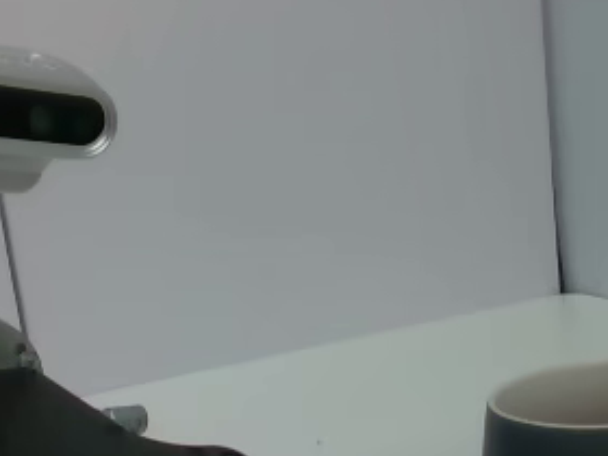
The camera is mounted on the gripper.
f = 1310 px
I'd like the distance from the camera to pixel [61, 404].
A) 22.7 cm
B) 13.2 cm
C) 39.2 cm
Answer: C
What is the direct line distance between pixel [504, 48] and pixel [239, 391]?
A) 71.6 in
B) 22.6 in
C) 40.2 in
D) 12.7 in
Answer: D
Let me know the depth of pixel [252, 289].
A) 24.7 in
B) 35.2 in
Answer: B
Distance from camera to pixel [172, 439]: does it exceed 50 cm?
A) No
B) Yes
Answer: B
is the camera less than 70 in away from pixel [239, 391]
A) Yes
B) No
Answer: A
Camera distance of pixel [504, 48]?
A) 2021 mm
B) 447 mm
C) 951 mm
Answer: C
